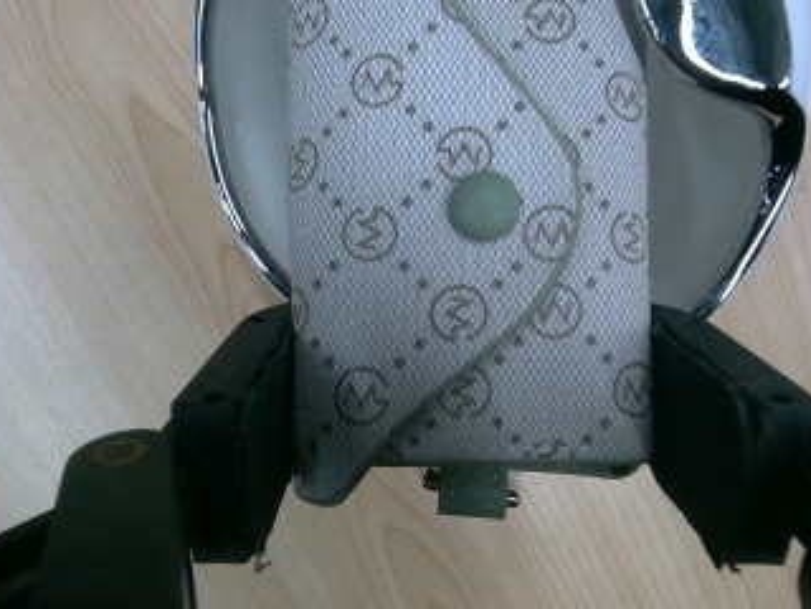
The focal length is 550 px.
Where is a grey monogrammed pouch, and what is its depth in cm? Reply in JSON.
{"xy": [472, 338], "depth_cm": 7.4}
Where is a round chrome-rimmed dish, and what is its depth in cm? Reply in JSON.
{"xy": [731, 57], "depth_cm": 8.9}
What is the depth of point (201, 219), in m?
0.194
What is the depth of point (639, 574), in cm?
24.2
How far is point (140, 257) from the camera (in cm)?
19.2
